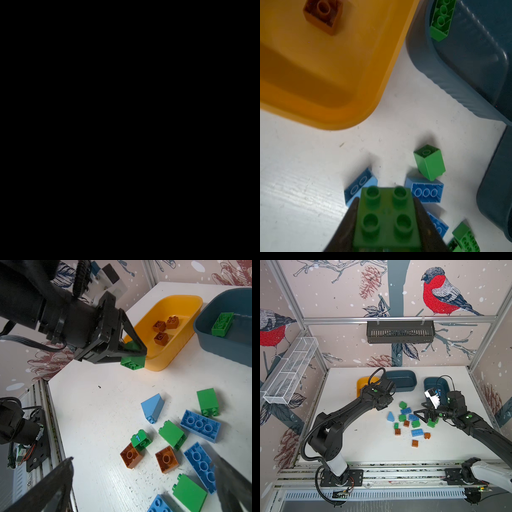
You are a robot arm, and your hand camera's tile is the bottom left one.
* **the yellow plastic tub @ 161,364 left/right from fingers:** 48 millimeters to the right
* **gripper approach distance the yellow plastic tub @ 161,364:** 288 millimeters
